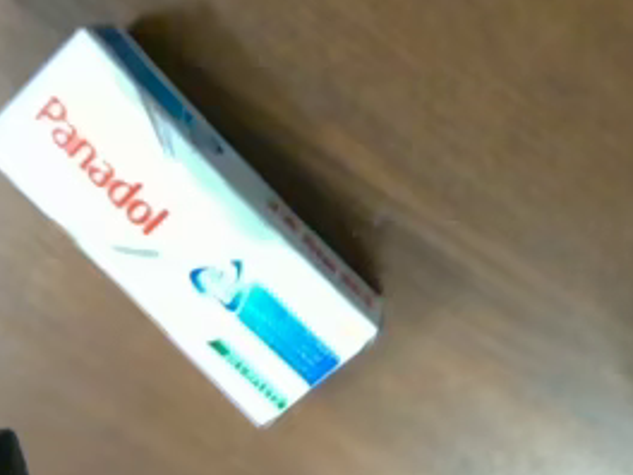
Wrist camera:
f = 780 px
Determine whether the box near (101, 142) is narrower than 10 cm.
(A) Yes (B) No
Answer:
A
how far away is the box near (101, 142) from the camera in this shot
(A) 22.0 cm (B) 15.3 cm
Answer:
A
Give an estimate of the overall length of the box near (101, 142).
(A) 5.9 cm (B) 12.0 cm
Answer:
B
